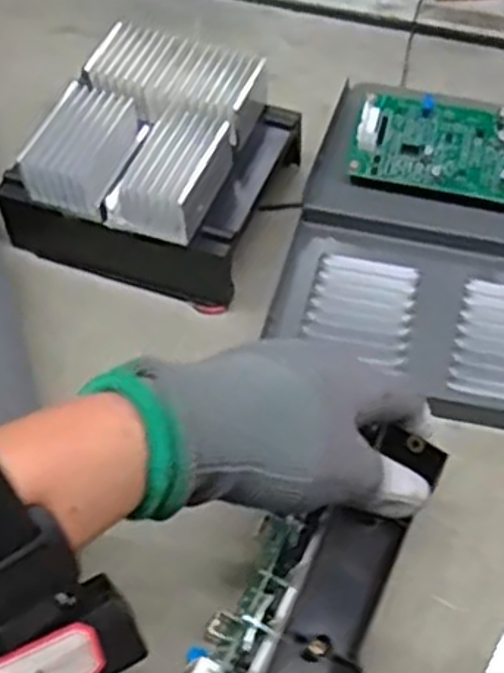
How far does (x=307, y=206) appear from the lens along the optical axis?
21.24 inches

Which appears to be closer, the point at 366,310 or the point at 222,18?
the point at 366,310

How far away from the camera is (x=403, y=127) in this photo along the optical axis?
53.9 cm

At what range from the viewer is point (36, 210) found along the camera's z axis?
1.665 feet

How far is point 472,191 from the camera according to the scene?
1.707 feet

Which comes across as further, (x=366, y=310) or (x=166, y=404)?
(x=366, y=310)

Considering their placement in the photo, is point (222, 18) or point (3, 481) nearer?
point (3, 481)

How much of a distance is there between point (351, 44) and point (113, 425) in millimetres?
437

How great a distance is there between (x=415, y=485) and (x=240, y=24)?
408 mm

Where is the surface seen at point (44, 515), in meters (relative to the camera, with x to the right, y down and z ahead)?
(-0.061, 0.053, 0.266)

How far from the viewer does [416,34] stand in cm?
64.5

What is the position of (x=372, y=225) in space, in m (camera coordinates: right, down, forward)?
(0.072, -0.065, 0.535)

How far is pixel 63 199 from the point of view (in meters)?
0.491

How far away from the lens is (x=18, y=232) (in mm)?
521

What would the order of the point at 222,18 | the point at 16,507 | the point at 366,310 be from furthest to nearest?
the point at 222,18 → the point at 366,310 → the point at 16,507

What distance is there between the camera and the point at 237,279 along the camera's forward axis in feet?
1.712

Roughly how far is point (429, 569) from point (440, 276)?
0.593ft

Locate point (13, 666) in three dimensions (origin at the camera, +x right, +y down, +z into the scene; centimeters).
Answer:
(-7.7, 10.7, 28.6)

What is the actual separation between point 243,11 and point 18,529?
492 millimetres

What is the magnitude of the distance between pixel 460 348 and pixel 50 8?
0.366 metres

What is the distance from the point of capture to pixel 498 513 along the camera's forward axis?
42.5 cm

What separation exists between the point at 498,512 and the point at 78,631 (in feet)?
0.734

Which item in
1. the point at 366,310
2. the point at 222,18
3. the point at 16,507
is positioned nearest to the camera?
the point at 16,507
